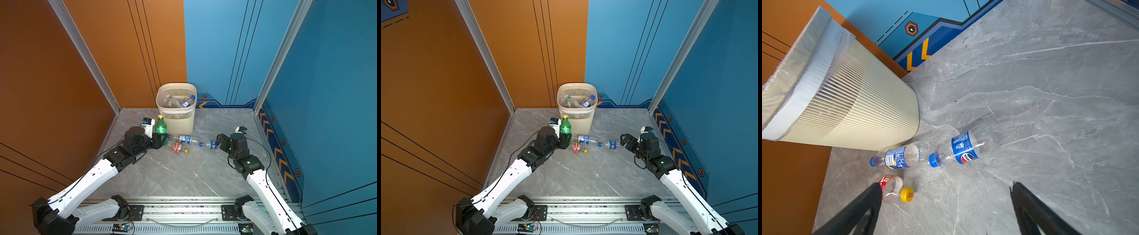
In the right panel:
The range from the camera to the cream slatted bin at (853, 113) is 27.1 centimetres.
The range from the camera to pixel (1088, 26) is 27.4 centimetres.
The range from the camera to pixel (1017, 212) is 8.8 centimetres.
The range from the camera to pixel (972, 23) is 48.5 centimetres.
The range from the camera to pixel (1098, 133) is 21.4 centimetres.
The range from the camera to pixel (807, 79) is 20.5 centimetres.
